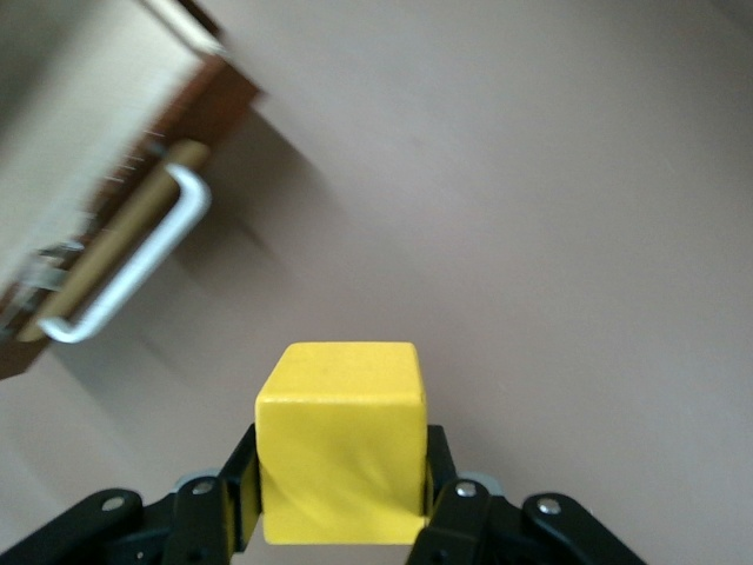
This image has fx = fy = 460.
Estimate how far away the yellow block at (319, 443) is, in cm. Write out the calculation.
True size ~ 4.8 cm
Edge pixels: (258, 443), (425, 443)
Size in pixels = 425 - 258 = 167 px
Distance = focal length * true size / size in pixels = 460 * 4.8 / 167 = 13.2 cm
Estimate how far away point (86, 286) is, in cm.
35.2
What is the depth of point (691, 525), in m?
0.422
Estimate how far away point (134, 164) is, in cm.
31.9
